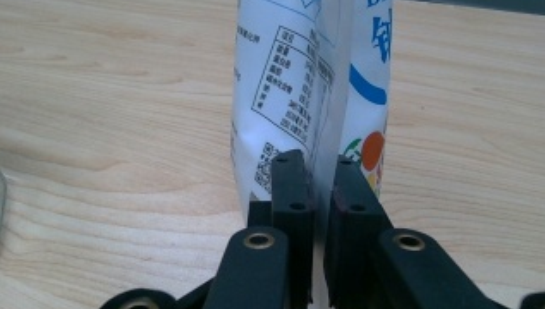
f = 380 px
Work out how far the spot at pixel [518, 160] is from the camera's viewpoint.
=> 8.8in
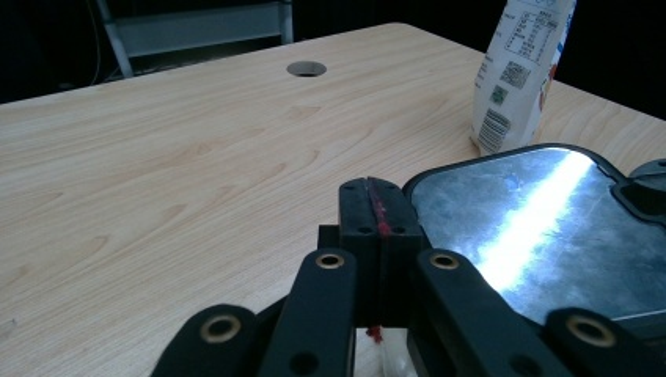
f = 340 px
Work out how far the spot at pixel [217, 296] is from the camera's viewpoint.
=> 7.6in
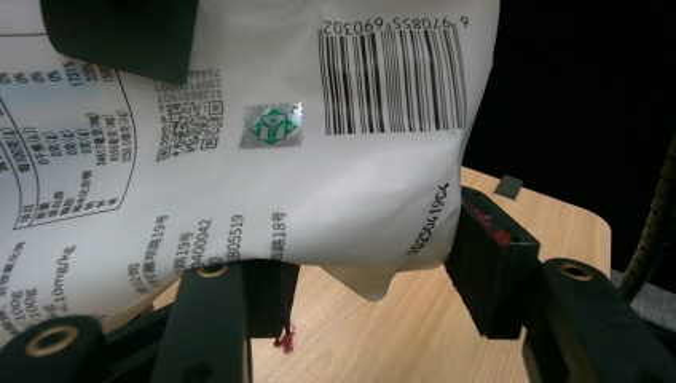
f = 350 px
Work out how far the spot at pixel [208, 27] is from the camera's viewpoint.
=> 2.5in
